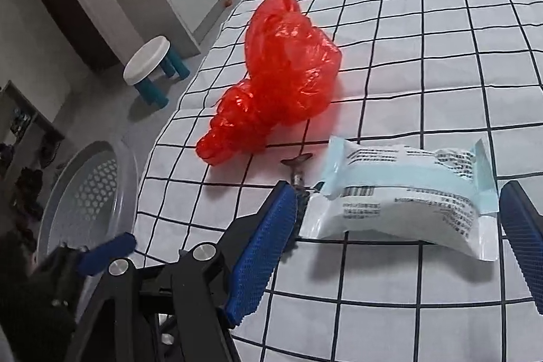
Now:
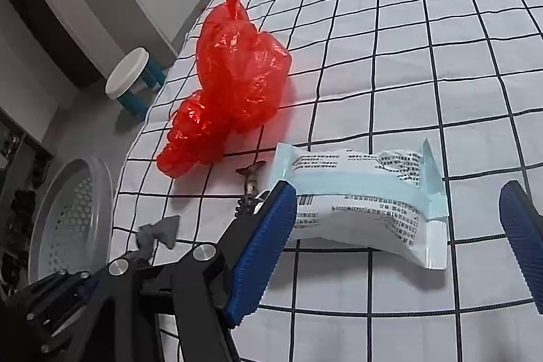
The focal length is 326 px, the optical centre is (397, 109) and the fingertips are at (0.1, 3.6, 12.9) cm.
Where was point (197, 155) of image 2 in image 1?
[239, 144]
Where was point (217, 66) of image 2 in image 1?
[275, 55]
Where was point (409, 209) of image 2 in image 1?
[466, 203]
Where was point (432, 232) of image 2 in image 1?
[484, 226]
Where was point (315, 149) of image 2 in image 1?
[367, 144]
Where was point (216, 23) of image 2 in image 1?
[270, 13]
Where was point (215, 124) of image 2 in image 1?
[264, 114]
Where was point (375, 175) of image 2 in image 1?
[434, 170]
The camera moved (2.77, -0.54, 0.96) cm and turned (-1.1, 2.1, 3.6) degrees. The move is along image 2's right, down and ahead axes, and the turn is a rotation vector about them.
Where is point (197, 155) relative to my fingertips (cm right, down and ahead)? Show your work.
In image 1: (239, 144)
Lens distortion: too large to triangulate
Estimated depth ≈ 21.4 cm
Right of the camera ≈ -15.3 cm
Down from the camera ≈ 3.5 cm
Offset = (right, down, depth) - fingertips = (-15.3, 3.5, 21.4) - (0.1, 3.6, 12.9) = (-15.4, -0.1, 8.5) cm
Is that point where the fingertips would close? no
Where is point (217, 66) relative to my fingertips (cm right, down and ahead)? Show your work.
In image 1: (275, 55)
Lens distortion: too large to triangulate
Estimated depth ≈ 20.3 cm
Right of the camera ≈ -12.7 cm
Down from the camera ≈ -3.1 cm
Offset = (right, down, depth) - fingertips = (-12.7, -3.1, 20.3) - (0.1, 3.6, 12.9) = (-12.8, -6.7, 7.4) cm
Is that point where the fingertips would close? no
